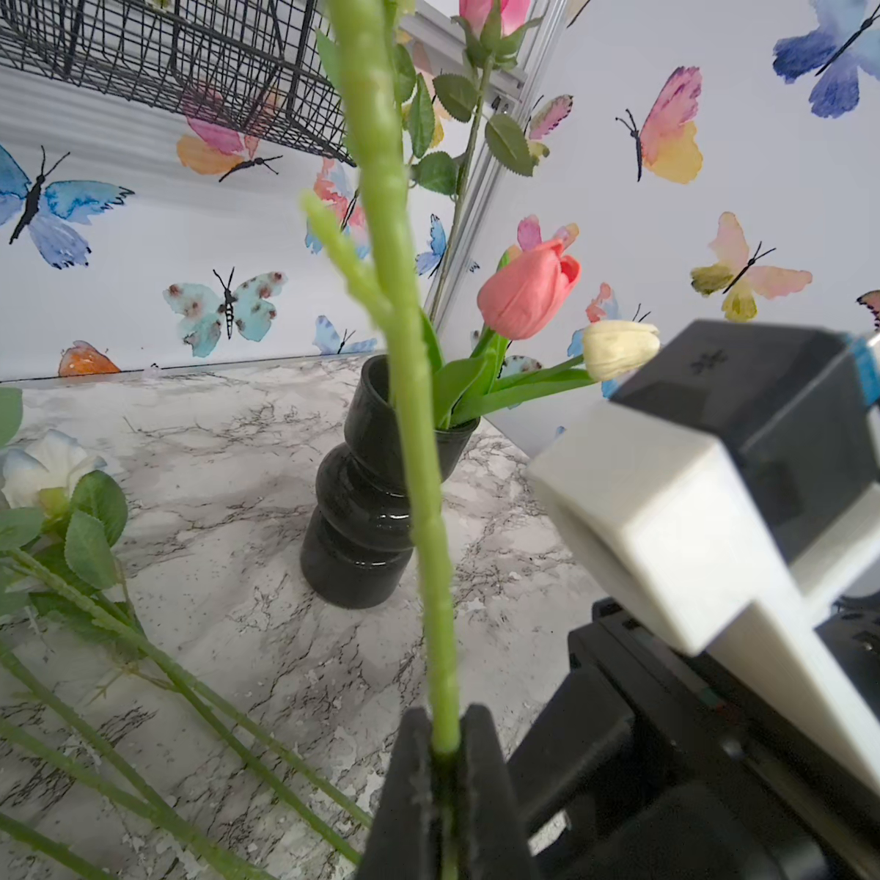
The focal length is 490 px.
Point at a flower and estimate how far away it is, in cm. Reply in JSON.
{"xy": [523, 295], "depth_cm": 21.5}
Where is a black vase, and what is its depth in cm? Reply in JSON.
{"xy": [358, 548], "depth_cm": 37.9}
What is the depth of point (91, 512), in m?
0.329
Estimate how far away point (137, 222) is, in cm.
48.1
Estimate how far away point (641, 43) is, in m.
0.617
